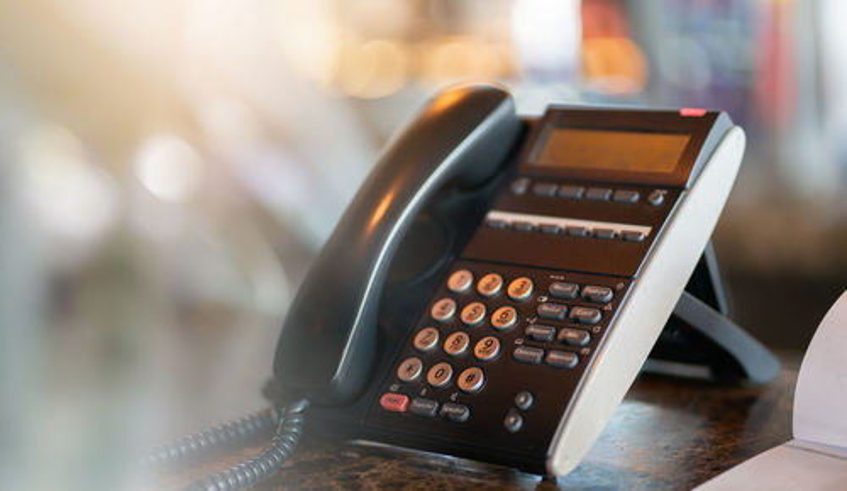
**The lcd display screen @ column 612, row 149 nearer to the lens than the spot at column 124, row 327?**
Yes

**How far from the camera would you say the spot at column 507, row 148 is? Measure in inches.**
Approximately 34.2 in

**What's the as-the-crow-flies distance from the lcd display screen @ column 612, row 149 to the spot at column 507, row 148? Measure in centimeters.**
Approximately 6.5 cm

